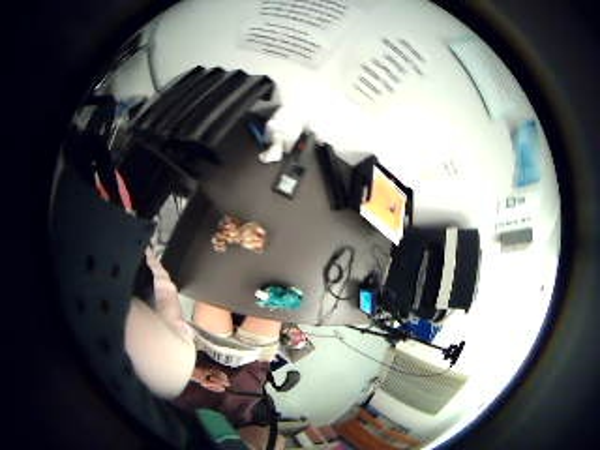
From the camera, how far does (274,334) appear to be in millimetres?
539

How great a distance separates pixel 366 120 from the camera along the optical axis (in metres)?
0.42

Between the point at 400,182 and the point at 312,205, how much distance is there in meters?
0.50

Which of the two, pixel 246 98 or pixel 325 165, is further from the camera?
pixel 325 165

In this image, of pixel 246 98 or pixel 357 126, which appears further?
pixel 357 126

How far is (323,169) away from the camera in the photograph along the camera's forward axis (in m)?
0.61

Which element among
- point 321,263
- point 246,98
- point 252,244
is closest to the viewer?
point 246,98

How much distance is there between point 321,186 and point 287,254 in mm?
311

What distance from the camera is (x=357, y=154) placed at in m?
0.60

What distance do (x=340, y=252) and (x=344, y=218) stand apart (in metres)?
0.15

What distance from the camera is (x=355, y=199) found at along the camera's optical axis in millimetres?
572

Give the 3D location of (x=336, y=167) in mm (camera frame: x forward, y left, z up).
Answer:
(568, -134, 206)

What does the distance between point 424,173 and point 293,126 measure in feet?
1.99

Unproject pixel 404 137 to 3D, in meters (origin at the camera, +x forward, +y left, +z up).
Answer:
(0.409, -0.368, 0.293)

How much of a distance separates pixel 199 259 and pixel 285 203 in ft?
1.18

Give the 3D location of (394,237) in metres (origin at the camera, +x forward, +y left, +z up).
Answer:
(0.581, -0.415, -0.094)

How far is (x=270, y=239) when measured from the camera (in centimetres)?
48.4

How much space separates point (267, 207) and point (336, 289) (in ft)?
1.46

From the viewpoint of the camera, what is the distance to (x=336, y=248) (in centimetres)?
58.1

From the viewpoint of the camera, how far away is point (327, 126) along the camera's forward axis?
0.51 meters

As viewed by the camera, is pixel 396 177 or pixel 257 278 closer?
pixel 257 278

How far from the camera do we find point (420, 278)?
737mm

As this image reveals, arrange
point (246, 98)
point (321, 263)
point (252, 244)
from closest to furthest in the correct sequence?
1. point (246, 98)
2. point (252, 244)
3. point (321, 263)
